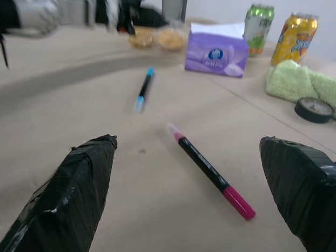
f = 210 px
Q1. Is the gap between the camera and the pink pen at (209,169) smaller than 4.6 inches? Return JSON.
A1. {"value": false}

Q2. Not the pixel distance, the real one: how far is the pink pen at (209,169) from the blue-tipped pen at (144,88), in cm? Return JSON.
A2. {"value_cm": 17.8}

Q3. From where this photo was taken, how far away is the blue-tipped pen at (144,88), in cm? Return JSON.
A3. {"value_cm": 34.2}

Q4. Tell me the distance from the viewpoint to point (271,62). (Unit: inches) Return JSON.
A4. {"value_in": 19.0}

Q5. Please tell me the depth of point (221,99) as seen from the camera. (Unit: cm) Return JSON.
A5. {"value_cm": 35.2}

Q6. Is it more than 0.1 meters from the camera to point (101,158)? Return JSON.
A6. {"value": false}

